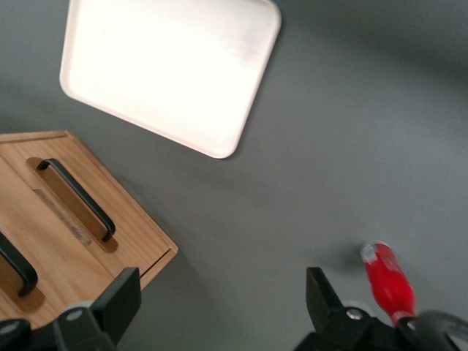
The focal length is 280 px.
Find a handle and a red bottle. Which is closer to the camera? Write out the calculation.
Handle: at (28, 274), depth ≈ 31.9 cm
Red bottle: at (392, 290), depth ≈ 37.2 cm
Depths: 31.9 < 37.2
Closer to the camera: handle
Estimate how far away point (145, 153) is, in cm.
56.1
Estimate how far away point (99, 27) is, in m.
0.520
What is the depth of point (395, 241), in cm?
48.3
